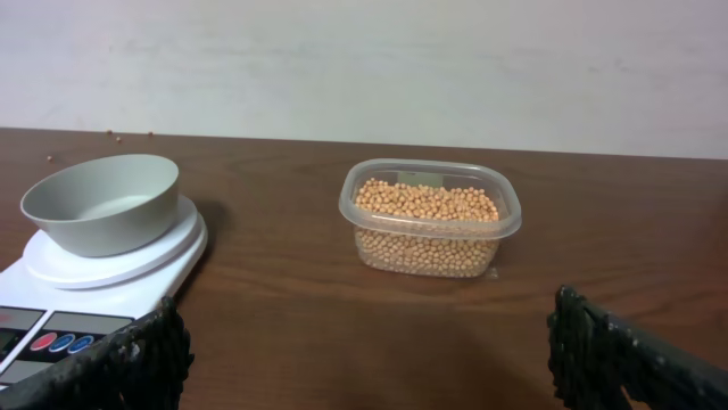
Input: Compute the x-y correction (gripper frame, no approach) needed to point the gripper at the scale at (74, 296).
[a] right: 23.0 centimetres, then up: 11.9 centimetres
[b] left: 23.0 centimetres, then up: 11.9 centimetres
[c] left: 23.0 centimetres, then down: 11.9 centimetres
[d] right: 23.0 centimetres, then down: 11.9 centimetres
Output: [c]
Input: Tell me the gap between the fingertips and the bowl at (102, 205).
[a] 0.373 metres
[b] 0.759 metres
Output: [a]
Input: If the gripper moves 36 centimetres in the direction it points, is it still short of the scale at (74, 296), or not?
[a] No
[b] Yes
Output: [a]
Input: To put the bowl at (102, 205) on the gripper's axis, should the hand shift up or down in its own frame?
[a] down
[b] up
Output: [a]
